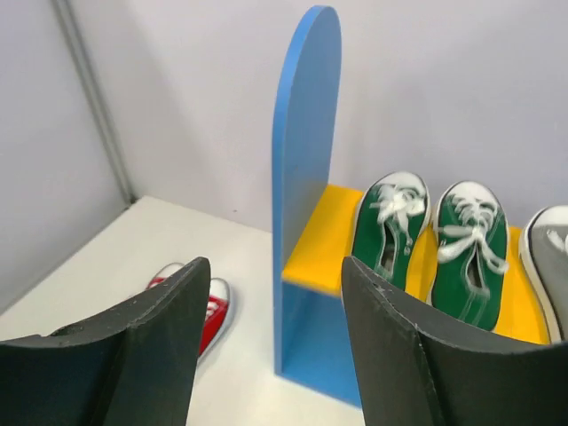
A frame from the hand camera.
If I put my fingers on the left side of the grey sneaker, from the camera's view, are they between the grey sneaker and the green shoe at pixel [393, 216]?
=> yes
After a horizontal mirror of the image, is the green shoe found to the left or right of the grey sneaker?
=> right
